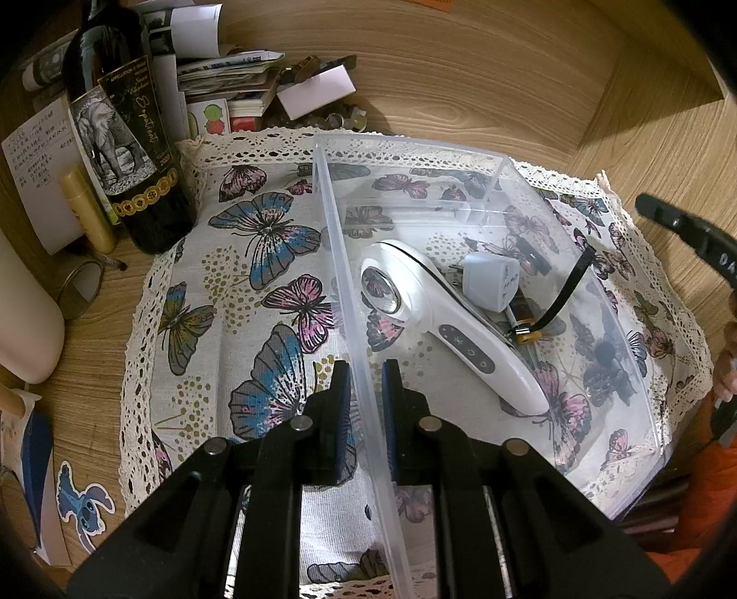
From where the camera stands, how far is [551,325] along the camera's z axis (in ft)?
0.656

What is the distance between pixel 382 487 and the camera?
0.079 metres

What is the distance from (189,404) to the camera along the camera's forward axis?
0.431ft

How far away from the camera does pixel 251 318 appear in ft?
0.554

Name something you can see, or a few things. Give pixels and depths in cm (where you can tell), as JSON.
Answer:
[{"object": "orange sleeve", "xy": [705, 507]}, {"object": "white plug adapter", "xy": [491, 286], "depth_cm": 17.4}, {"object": "white cylinder", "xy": [23, 318]}, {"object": "clear plastic box", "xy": [341, 258]}, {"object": "black strap", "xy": [566, 292], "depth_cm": 14.7}, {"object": "dark wine bottle", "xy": [125, 138]}]

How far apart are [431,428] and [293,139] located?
25.3 centimetres

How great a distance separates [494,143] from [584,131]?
208 mm

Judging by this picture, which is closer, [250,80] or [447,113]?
[250,80]

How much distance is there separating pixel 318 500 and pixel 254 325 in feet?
0.360

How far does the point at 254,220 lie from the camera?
0.214 metres

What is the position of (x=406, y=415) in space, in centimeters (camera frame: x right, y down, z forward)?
(1.2, 3.7, 8.4)

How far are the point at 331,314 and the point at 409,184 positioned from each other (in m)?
0.121

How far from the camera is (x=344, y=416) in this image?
83 mm

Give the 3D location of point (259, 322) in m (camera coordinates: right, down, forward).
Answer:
(-0.069, 0.015, 0.168)

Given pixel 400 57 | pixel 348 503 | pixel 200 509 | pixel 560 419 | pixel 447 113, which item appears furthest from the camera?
pixel 447 113

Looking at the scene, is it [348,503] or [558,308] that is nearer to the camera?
[348,503]

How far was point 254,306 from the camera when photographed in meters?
0.174

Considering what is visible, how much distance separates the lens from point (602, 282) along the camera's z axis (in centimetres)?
24.9
